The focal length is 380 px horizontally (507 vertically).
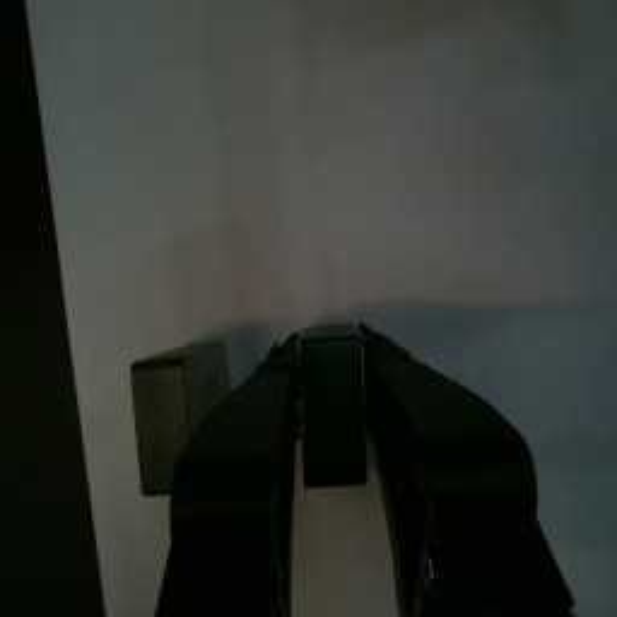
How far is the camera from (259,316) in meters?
0.169

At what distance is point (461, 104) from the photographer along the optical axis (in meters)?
0.152

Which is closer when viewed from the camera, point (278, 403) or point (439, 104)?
point (278, 403)

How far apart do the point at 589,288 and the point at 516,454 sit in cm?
10.6

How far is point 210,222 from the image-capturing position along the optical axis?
17.0cm

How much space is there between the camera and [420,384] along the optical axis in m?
0.097

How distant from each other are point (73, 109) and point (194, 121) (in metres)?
0.061

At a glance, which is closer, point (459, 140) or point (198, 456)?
point (198, 456)

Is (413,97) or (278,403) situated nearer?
(278,403)

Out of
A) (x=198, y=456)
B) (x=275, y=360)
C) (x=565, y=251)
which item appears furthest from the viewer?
(x=565, y=251)

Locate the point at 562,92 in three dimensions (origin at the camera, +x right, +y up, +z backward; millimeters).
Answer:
(98, 63, -146)

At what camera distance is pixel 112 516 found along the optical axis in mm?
183

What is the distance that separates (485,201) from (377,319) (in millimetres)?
57

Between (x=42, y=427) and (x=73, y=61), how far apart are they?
0.134 meters

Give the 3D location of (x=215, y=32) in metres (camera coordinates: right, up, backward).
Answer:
(-0.042, 0.091, -0.165)

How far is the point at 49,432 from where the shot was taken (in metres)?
0.186

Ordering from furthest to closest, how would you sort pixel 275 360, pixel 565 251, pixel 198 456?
pixel 565 251 > pixel 275 360 > pixel 198 456

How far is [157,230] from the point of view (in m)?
0.173

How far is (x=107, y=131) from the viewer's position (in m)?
0.174

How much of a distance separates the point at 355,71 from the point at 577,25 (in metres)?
0.085

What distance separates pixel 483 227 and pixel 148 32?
0.526 feet

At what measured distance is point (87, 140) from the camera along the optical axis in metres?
0.176

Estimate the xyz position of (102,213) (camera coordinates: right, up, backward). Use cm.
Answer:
(-9.9, 3.4, -17.7)
